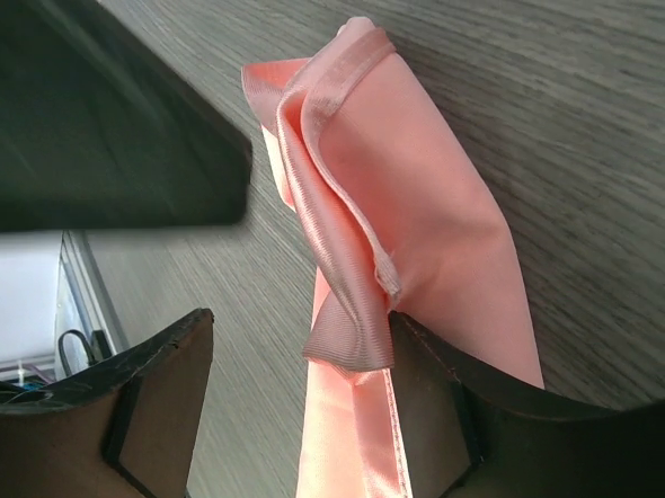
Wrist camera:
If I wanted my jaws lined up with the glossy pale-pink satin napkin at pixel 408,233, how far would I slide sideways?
right 3.4 cm

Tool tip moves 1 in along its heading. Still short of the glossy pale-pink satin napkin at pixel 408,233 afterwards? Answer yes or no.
no

